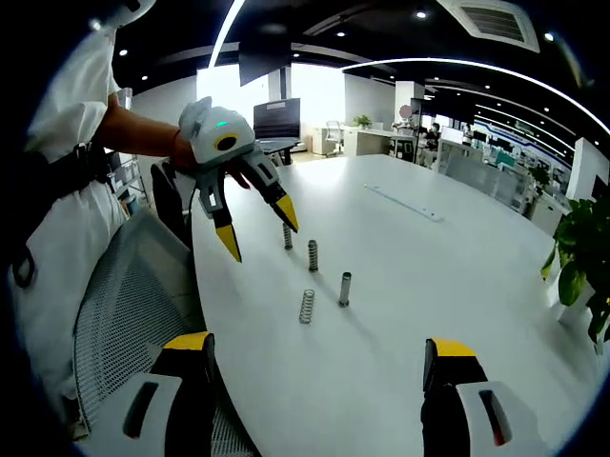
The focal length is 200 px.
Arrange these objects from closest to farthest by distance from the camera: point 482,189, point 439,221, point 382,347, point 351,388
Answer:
point 351,388, point 382,347, point 439,221, point 482,189

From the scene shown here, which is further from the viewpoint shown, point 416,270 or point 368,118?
point 368,118

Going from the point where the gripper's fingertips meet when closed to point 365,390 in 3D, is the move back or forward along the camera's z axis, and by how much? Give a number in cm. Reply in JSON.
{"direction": "forward", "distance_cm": 5.2}

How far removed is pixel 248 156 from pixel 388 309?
29.0 cm

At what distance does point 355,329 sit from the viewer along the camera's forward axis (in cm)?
24.8

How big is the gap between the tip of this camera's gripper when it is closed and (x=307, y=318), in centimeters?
14.5

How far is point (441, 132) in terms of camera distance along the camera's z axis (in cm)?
213.5

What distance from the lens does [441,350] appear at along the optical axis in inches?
3.17

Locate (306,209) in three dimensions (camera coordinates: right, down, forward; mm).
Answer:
(-19, -91, 532)

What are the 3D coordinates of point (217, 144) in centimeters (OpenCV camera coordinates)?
(-10.5, -11.0, 18.4)

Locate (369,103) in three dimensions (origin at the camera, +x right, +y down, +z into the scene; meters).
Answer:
(1.554, -3.948, 4.511)

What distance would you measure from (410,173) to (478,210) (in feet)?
1.320

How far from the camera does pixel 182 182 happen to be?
107.5 cm

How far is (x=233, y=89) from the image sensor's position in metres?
3.012

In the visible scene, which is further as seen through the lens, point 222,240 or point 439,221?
point 439,221

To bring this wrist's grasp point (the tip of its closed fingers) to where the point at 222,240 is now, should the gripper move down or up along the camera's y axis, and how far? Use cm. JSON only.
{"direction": "up", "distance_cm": 6.6}

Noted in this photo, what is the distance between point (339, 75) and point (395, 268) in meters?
5.593

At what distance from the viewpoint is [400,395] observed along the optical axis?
16.6cm

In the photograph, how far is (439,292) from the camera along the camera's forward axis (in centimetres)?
28.7

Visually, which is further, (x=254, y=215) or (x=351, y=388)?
(x=254, y=215)

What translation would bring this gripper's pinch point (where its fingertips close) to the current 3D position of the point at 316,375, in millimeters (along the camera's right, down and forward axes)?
(0, 90, 72)

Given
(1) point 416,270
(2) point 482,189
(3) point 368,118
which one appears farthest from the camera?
(3) point 368,118

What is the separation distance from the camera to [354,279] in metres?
0.324

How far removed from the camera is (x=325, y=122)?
164.81 inches

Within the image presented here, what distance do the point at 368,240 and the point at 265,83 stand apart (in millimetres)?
4591

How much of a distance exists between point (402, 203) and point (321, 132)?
4263 millimetres

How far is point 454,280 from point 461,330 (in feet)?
0.370
